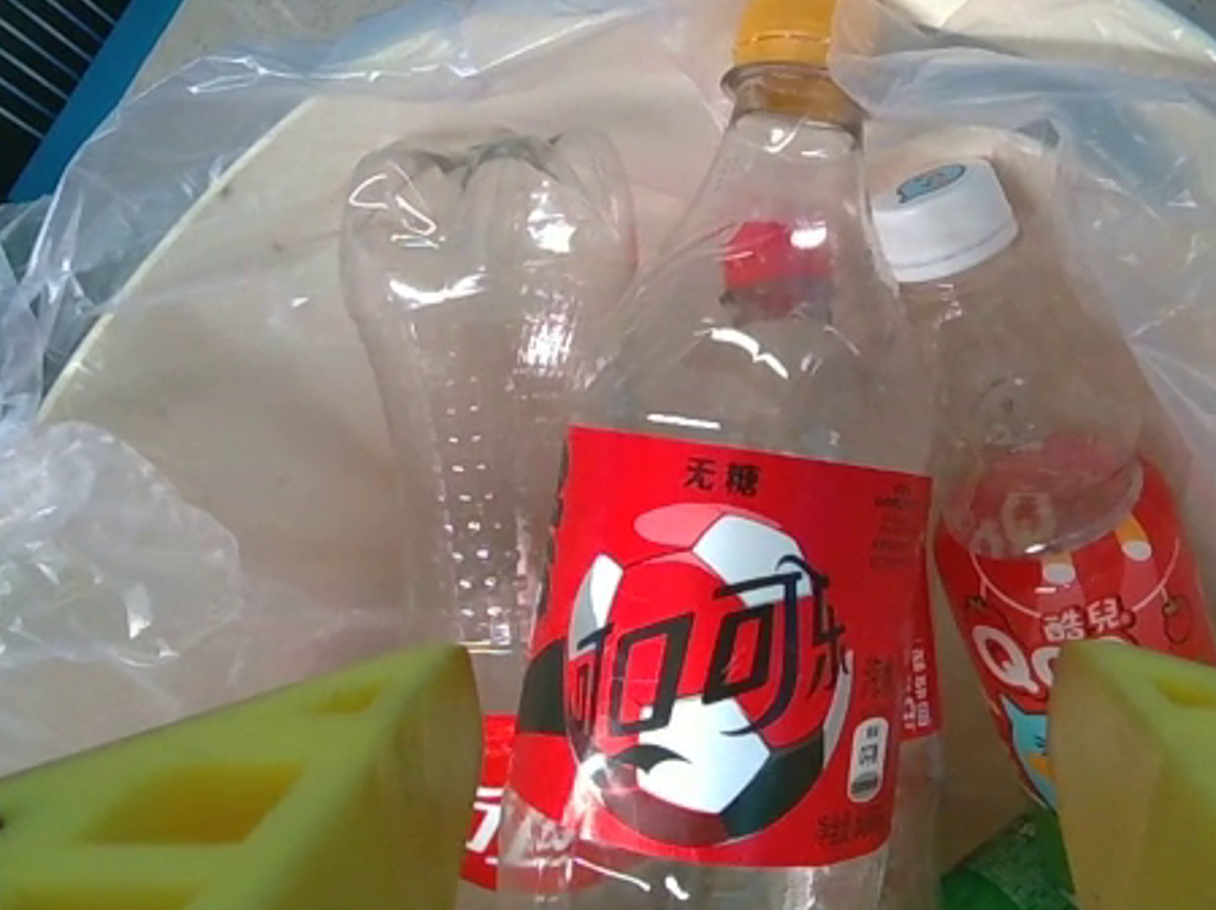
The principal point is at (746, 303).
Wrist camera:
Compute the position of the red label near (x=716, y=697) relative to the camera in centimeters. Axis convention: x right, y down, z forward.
(-0.5, 6.2, 16.6)

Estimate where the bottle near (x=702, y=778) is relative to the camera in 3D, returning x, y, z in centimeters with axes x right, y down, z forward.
(-0.7, 7.4, 16.5)

